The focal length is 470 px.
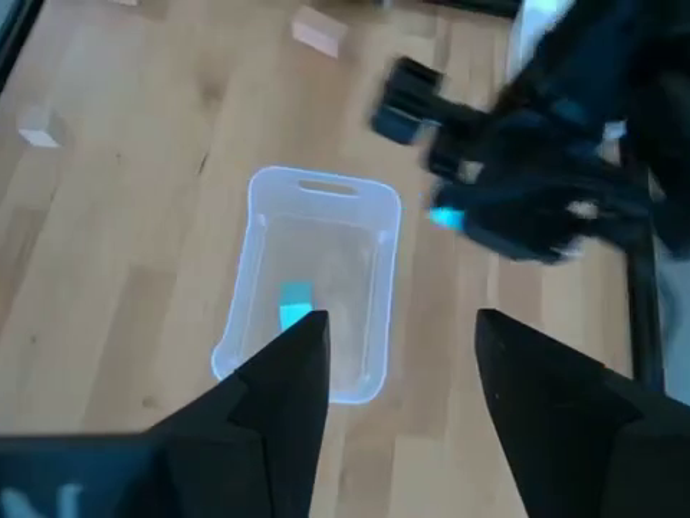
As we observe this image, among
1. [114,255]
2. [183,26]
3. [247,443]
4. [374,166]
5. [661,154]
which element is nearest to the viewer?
[247,443]

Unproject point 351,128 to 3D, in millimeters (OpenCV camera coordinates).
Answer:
(8, -150, 534)

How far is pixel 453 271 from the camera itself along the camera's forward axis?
0.490 m

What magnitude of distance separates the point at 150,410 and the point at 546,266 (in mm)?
425

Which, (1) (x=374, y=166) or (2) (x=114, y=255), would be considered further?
(1) (x=374, y=166)

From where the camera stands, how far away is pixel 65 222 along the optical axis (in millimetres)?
477

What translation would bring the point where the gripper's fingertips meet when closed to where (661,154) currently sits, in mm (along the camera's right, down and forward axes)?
(106, -57, 61)

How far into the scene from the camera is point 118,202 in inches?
19.20

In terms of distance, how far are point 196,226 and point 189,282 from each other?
6.0 cm

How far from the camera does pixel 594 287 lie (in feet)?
1.625

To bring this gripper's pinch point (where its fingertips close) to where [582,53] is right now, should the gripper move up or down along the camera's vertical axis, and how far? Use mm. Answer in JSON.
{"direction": "up", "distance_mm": 106}

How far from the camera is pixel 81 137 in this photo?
19.99 inches

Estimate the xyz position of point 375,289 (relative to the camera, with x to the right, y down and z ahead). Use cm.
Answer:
(3.2, 3.2, 47.7)

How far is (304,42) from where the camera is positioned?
22.32 inches

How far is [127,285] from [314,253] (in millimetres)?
186

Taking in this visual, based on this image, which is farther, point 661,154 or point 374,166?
point 374,166

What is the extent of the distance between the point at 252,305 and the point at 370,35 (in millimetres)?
368

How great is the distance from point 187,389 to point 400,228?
0.266 metres

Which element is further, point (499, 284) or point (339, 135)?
point (339, 135)

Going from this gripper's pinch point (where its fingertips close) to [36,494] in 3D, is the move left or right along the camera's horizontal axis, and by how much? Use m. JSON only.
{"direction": "left", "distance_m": 0.038}

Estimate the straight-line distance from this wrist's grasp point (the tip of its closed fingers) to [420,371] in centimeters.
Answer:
36.5

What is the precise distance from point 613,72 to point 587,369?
169 millimetres

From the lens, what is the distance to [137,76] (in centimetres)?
53.6

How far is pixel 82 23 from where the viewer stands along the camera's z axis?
0.553 metres

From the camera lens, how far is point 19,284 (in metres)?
0.455

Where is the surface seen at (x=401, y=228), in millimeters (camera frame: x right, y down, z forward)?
(62, -34, 501)

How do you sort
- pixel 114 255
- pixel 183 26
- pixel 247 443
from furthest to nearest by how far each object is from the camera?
pixel 183 26
pixel 114 255
pixel 247 443
